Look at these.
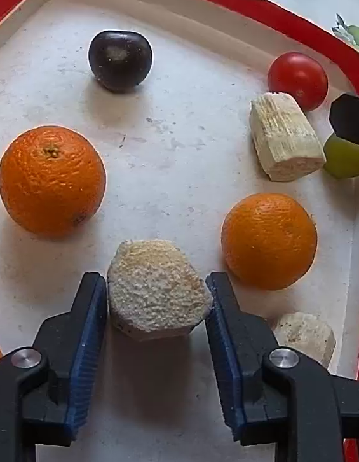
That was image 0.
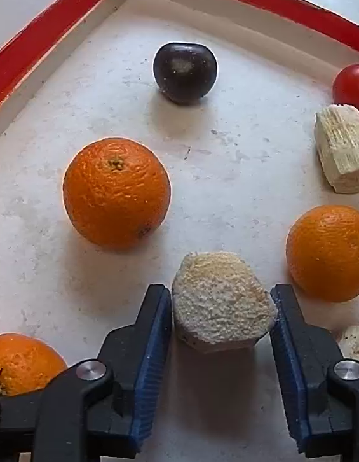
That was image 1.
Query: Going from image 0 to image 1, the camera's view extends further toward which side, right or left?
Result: left
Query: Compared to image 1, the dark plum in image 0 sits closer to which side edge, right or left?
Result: left
